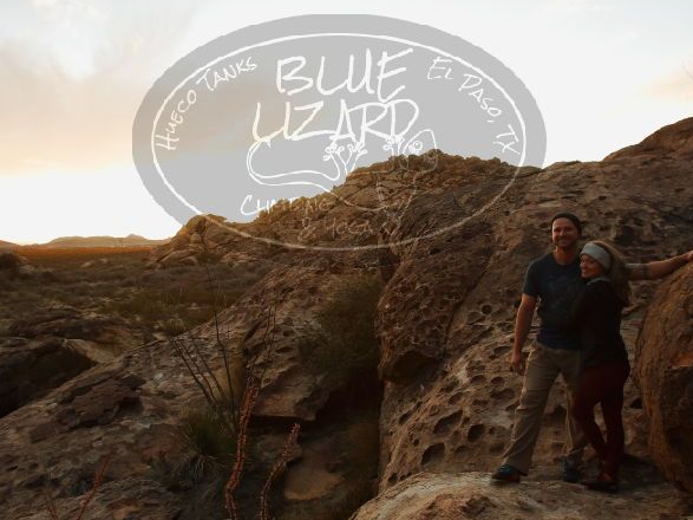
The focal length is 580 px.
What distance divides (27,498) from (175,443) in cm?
155

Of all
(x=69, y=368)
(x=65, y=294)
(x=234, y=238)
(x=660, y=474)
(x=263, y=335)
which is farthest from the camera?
(x=234, y=238)

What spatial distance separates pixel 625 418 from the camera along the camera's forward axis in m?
4.00

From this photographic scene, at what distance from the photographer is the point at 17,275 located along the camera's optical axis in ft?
80.0

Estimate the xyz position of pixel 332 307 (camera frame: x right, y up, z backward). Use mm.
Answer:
(-202, -677, -8170)

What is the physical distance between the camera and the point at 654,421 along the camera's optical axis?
3145 mm

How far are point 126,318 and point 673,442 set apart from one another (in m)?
14.6

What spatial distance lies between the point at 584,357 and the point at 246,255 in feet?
78.3

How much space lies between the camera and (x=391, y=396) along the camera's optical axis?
256 inches

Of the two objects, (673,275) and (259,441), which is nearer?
(673,275)

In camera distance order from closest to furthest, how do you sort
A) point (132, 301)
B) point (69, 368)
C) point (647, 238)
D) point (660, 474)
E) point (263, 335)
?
1. point (660, 474)
2. point (647, 238)
3. point (263, 335)
4. point (69, 368)
5. point (132, 301)

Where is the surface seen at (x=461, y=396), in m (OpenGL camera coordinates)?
(1.00, -1.19, -5.07)

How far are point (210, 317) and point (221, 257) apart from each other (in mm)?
14732

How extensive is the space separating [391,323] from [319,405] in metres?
1.42

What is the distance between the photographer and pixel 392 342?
255 inches

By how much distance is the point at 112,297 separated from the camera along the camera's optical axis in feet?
69.7

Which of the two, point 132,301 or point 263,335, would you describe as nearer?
point 263,335

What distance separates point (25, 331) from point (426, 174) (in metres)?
10.5

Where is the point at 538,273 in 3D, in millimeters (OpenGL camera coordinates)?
(1281, -91, -3875)

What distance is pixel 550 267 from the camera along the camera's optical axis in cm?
386

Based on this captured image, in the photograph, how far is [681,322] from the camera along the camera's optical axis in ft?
9.94

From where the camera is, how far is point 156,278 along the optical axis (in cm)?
2485

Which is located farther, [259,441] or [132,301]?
[132,301]
